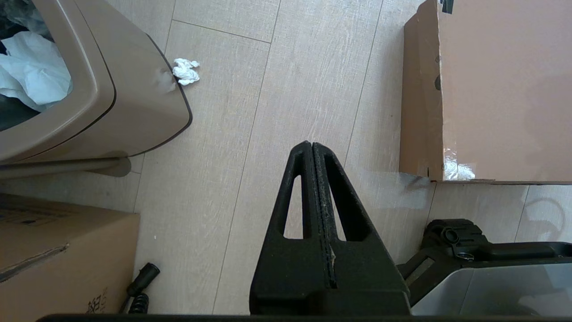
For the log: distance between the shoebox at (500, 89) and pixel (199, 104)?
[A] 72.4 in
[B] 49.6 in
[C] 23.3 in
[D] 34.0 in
C
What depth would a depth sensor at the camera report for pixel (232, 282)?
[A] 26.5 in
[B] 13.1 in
A
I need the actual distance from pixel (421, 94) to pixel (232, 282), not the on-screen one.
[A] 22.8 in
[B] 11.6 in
A
